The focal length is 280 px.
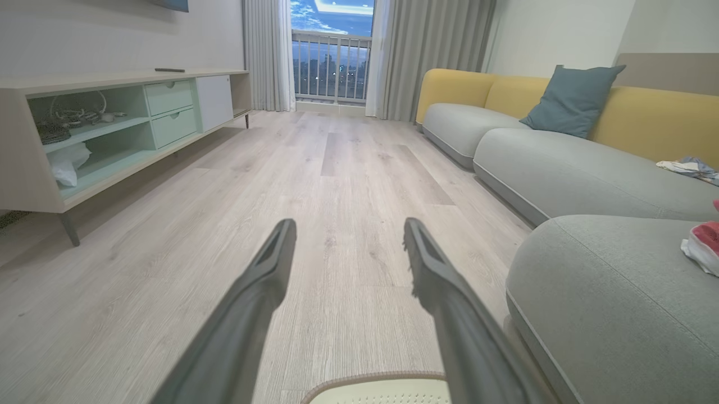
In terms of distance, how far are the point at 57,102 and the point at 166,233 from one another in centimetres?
62.3

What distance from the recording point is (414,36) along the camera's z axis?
127.84 inches

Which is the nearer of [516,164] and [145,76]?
[145,76]

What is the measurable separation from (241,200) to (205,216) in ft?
0.58

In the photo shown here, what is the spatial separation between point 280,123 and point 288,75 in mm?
835

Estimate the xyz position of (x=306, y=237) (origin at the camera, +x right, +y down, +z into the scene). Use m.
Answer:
(-0.189, 0.165, 1.041)

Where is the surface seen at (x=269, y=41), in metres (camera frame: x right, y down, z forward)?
(-0.989, -1.728, 3.095)

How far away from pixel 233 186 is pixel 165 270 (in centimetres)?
63.4

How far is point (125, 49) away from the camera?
1371 mm

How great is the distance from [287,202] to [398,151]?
120.4 cm

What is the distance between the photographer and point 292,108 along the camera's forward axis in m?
3.46

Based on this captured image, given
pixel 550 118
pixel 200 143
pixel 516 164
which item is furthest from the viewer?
pixel 200 143

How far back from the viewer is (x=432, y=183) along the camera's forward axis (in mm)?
1649

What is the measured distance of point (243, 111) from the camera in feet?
7.69

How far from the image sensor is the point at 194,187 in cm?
132.6

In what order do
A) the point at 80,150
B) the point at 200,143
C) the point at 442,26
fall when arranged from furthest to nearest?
1. the point at 442,26
2. the point at 200,143
3. the point at 80,150

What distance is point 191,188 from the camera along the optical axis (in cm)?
132.4

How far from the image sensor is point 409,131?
117.69 inches

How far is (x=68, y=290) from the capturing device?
712mm

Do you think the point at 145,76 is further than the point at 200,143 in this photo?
No

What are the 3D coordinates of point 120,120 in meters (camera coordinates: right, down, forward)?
(-0.910, -0.280, 1.028)

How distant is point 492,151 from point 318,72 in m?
2.69

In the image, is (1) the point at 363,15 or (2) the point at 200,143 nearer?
(2) the point at 200,143
